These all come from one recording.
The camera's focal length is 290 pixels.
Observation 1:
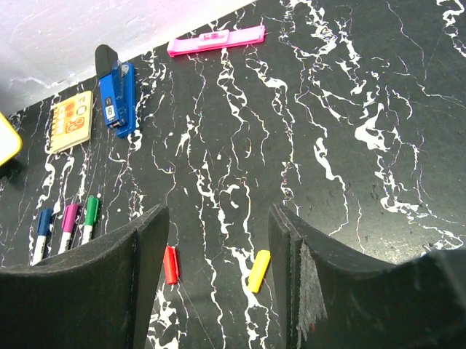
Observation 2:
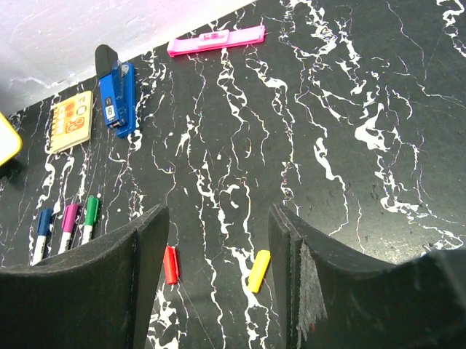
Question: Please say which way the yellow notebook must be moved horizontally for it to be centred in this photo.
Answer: right

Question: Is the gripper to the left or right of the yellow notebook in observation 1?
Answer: right

